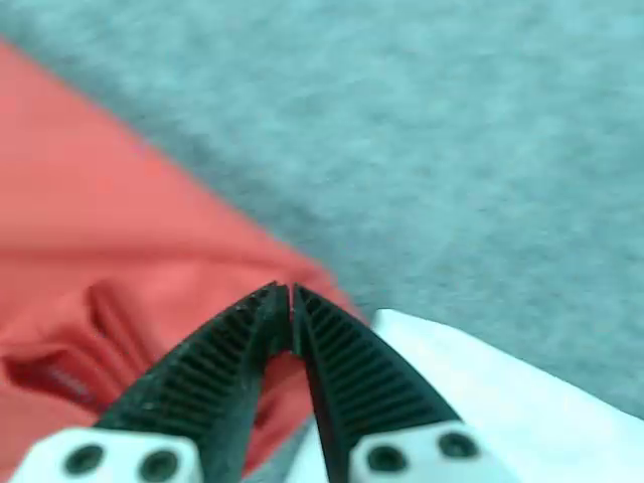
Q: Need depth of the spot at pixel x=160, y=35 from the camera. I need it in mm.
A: It's about 143 mm away.
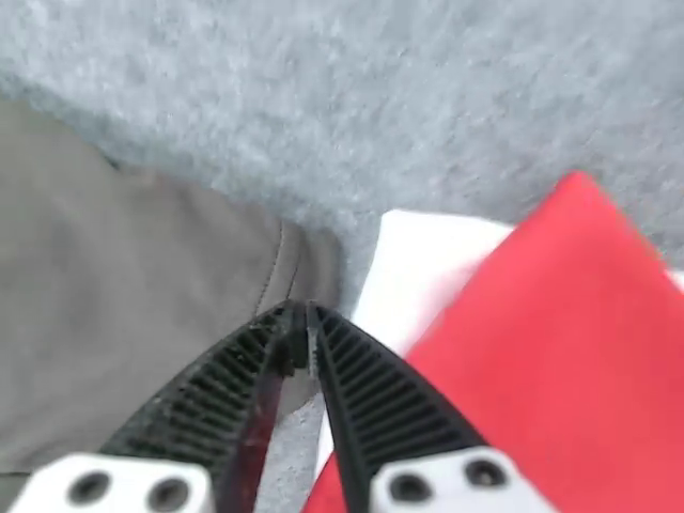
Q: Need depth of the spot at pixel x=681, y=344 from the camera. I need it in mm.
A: It's about 160 mm away.
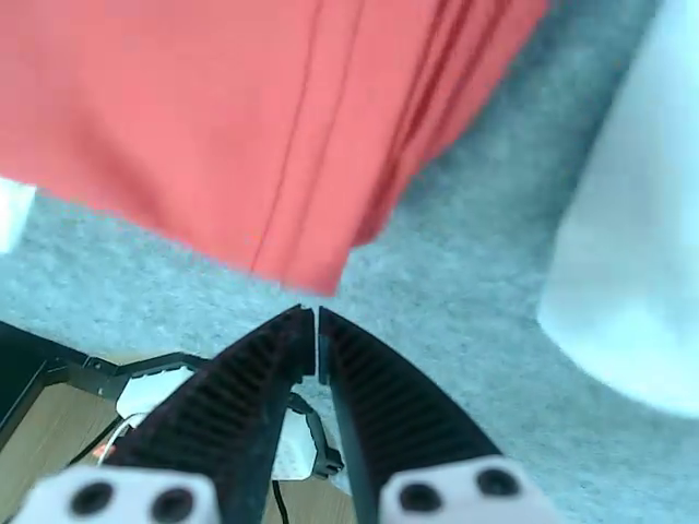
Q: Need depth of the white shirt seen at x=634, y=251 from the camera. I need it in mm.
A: It's about 101 mm away.
